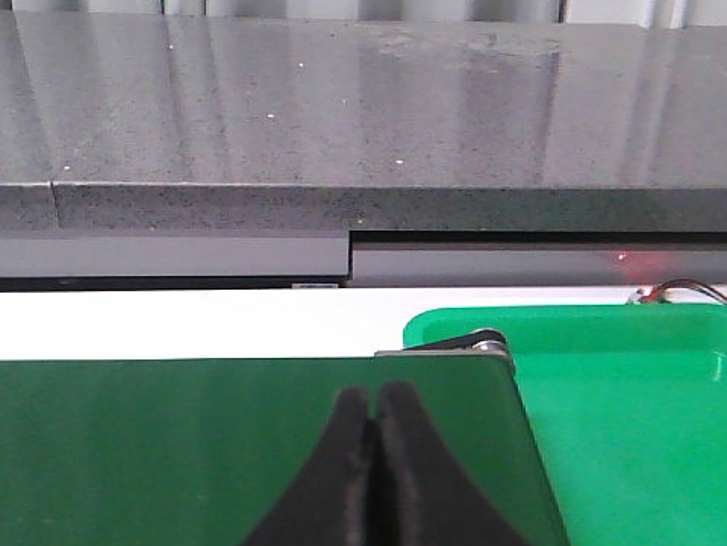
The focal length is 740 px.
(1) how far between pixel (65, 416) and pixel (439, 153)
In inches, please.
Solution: About 14.6 in, straight-line.
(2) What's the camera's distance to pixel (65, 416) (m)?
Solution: Looks like 0.375 m.
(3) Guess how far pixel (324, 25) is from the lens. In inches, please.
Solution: The camera is 41.0 in from pixel (324, 25).
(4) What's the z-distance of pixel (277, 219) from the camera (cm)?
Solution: About 57.7 cm.
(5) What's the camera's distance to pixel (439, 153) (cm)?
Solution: Somewhere near 62.8 cm.
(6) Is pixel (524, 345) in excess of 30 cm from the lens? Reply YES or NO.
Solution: YES
